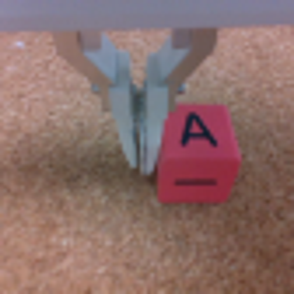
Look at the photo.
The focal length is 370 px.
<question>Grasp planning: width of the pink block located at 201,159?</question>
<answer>33 mm</answer>
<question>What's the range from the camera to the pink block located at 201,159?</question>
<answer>156 mm</answer>
